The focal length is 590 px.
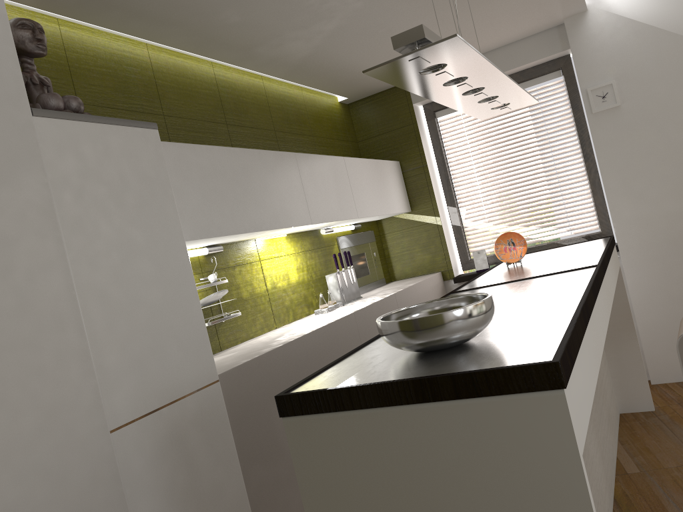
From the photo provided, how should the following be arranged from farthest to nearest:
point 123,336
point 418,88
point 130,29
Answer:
point 130,29 > point 418,88 > point 123,336

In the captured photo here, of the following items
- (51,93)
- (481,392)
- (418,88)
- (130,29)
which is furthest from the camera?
(130,29)

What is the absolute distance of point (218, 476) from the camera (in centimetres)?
217

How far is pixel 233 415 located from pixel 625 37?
360cm

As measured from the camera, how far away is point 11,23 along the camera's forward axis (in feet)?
7.08

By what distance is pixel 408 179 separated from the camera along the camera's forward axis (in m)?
4.95

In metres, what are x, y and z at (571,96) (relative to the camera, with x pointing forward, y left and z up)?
(4.47, -1.74, 1.21)

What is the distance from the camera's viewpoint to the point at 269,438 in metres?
2.48

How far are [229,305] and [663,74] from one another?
127 inches

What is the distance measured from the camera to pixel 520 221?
4.78 m

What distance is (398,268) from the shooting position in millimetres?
5077

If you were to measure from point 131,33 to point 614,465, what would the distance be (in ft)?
10.6

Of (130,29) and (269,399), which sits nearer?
(269,399)

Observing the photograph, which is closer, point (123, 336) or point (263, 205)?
point (123, 336)

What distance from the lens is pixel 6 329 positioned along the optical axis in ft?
5.22

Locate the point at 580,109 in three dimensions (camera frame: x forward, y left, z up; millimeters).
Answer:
(4448, -1798, 1101)

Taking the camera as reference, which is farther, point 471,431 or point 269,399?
point 269,399

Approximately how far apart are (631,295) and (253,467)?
10.1 feet

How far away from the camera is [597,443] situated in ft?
8.90

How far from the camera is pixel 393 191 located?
15.4 ft

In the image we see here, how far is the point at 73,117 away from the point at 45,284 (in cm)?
58

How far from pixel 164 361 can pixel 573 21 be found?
368 centimetres

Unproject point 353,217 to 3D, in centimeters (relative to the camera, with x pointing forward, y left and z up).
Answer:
(395, -8, 26)
